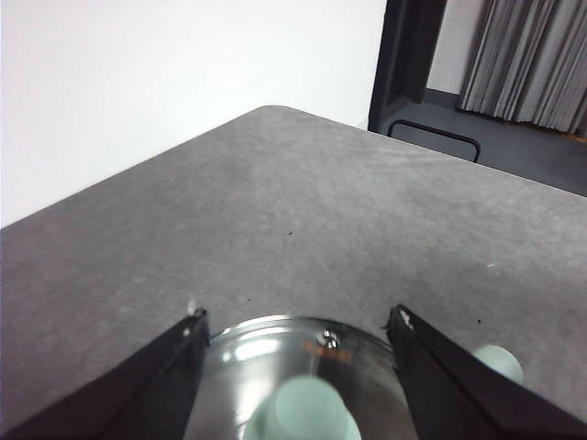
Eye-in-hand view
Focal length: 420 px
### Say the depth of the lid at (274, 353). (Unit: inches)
9.6 inches.

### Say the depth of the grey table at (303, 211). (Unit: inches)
23.3 inches.

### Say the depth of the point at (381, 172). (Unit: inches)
27.5 inches.

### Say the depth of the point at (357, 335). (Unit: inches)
9.8 inches.

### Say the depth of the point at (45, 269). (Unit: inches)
18.1 inches.

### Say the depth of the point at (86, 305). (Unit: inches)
16.7 inches.

